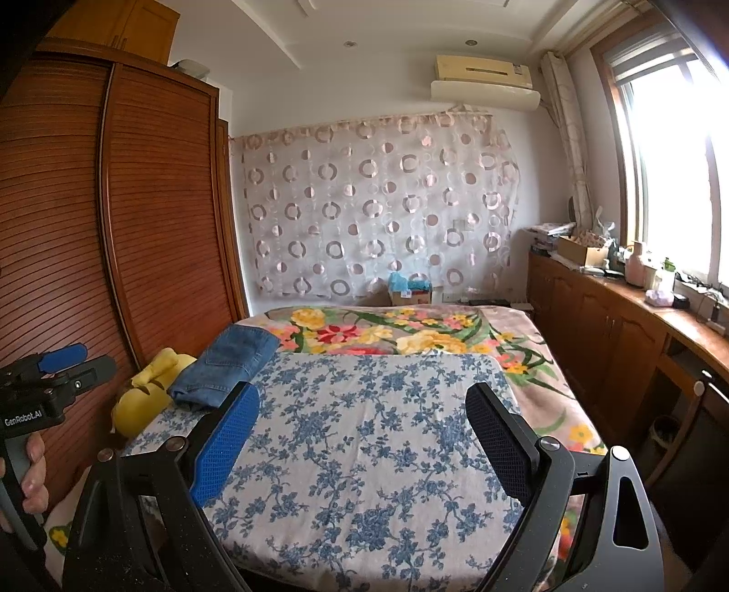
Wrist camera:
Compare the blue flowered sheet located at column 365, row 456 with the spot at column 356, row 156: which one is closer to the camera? blue flowered sheet located at column 365, row 456
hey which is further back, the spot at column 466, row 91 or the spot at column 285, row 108 spot at column 285, row 108
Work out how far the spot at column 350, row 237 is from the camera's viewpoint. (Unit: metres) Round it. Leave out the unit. 2.1
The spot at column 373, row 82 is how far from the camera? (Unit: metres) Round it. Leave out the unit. 1.7
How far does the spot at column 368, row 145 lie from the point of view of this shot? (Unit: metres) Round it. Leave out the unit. 1.9
